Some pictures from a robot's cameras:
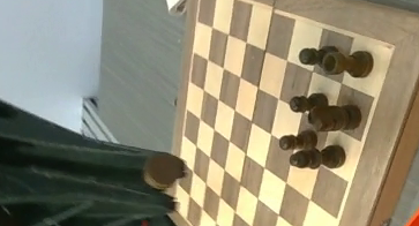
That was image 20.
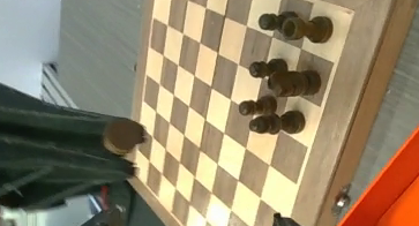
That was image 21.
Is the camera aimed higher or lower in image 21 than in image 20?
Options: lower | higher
lower
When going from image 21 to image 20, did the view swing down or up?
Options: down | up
up
